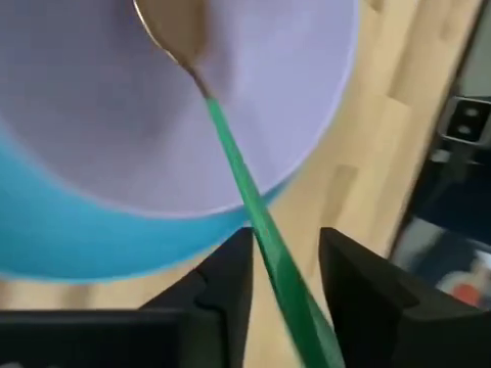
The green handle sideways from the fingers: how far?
right: 0.1 cm
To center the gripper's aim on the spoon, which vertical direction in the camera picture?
up
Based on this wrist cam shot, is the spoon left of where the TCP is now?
yep
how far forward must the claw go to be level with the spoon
6.7 cm
